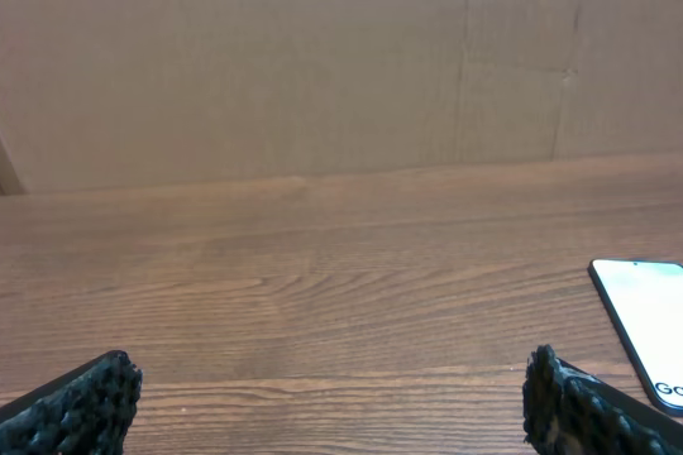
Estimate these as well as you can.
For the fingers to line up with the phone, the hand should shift 24.2 centimeters to the right.
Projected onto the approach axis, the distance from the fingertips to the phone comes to 15.6 centimeters.
